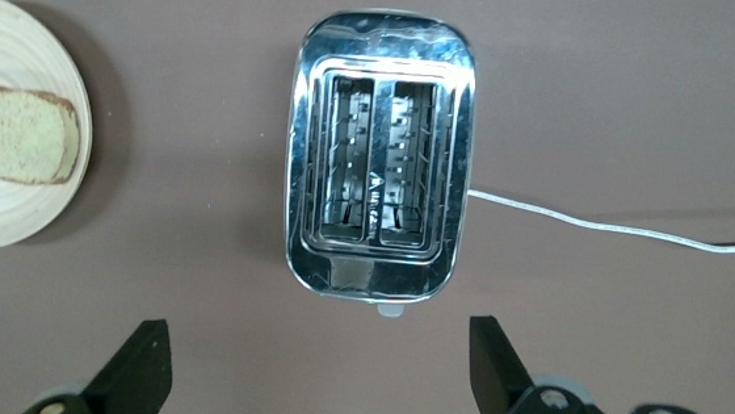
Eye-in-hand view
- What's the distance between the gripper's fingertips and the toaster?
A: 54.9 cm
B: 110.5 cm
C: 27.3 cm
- C: 27.3 cm
